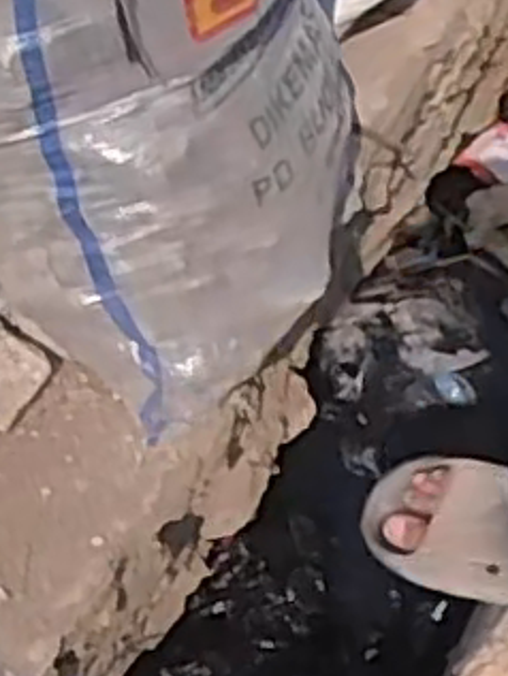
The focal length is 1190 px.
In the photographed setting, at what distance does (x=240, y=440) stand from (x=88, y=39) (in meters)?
0.553

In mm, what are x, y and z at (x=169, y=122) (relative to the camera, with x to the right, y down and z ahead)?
(-66, -166, 931)

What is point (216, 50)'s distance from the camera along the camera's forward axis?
926 millimetres

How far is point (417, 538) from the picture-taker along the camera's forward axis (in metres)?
1.096

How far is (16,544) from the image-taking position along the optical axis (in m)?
1.041

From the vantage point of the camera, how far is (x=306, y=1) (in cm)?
106.3

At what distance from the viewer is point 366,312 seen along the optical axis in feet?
5.686

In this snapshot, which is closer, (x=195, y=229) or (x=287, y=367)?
(x=195, y=229)

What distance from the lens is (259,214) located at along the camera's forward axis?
102.2 cm

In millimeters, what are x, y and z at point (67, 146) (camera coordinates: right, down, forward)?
(-143, -146, 917)

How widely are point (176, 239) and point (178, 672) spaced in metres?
0.657

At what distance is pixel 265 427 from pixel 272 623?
11.47 inches

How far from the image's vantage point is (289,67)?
3.377 ft

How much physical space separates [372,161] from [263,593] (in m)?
0.548

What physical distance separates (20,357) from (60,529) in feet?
0.532

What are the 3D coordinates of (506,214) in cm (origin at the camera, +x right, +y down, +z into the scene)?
(38.8, -18.8, 186.3)

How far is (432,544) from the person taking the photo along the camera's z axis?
3.565 ft

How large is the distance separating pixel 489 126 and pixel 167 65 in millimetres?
1178

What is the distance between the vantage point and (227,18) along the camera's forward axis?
0.911 m
